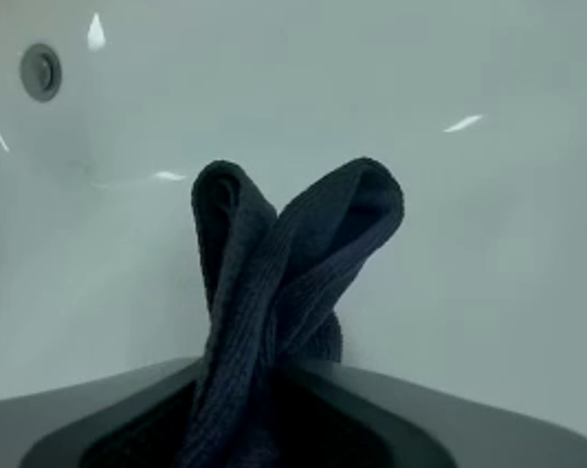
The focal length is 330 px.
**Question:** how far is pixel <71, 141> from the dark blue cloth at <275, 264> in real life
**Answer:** Just about 36.4 centimetres.

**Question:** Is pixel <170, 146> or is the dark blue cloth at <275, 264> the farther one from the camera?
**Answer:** It's pixel <170, 146>.

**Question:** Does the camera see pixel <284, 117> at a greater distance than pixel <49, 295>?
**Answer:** nope

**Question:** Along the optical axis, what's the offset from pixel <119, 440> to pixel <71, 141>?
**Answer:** Pixel <71, 141> is farther by 27.3 centimetres.

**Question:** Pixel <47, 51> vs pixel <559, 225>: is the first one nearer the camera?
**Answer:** nope

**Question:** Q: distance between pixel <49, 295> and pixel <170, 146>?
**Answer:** 22.1 centimetres

